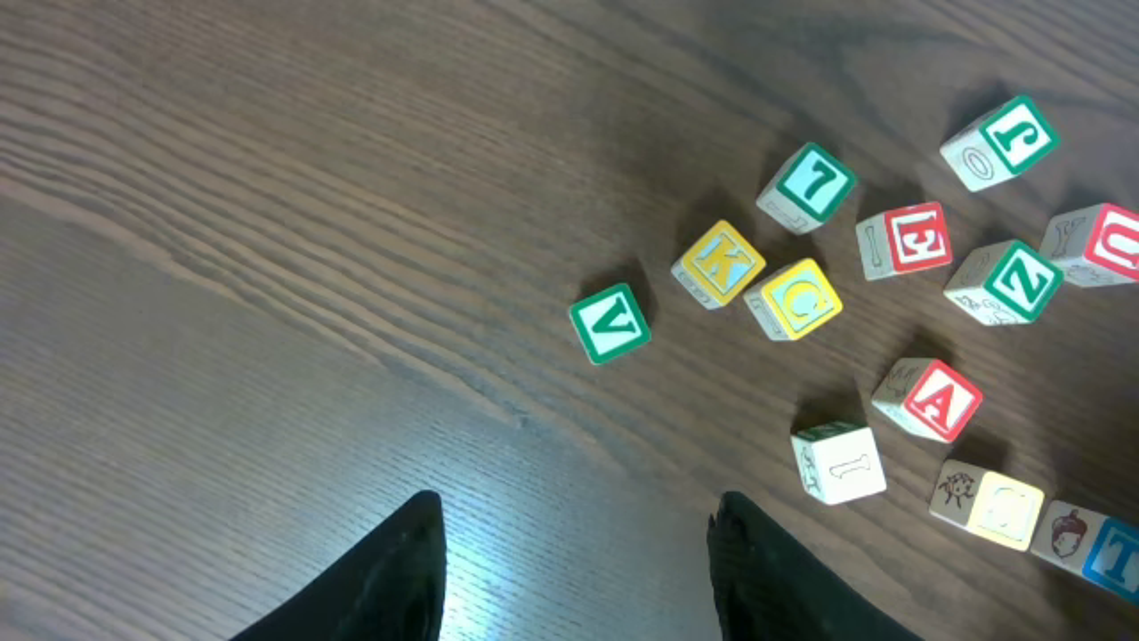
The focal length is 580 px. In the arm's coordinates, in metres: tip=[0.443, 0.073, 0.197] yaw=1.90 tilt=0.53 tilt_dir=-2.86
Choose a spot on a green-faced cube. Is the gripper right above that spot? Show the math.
Green-faced cube: at (1006, 282)
Where the gripper would land: (561, 416)
Error right in the picture ~ 0.210 m
Error up in the picture ~ 0.068 m
Picture right, in the arm's axes = (cos(yaw), sin(yaw)) = (cos(1.90), sin(1.90)) = (-0.323, 0.946)
Picture up, in the arm's axes = (-sin(yaw), cos(yaw)) = (-0.946, -0.323)
Move = error right * picture right + error up * picture up = 0.210 * (-0.323, 0.946) + 0.068 * (-0.946, -0.323) = (-0.132, 0.177) m
Goal = tip + move = (0.443, 0.073) + (-0.132, 0.177) = (0.311, 0.250) m
Length of the move = sqrt((-0.132)**2 + 0.177**2) = 0.221 m
Lined up (within 0.02 m)? 0.221 >= 0.02, so no
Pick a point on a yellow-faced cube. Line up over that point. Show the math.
Yellow-faced cube: at (792, 301)
Where the gripper would land: (561, 416)
Error right in the picture ~ 0.107 m
Error up in the picture ~ 0.057 m
Picture right, in the arm's axes = (cos(yaw), sin(yaw)) = (cos(1.90), sin(1.90)) = (-0.323, 0.946)
Picture up, in the arm's axes = (-sin(yaw), cos(yaw)) = (-0.946, -0.323)
Move = error right * picture right + error up * picture up = 0.107 * (-0.323, 0.946) + 0.057 * (-0.946, -0.323) = (-0.088, 0.083) m
Goal = tip + move = (0.443, 0.073) + (-0.088, 0.083) = (0.355, 0.156) m
Length of the move = sqrt((-0.088)**2 + 0.083**2) = 0.121 m
Already lined up (within 0.02 m)? 0.121 >= 0.02, so no
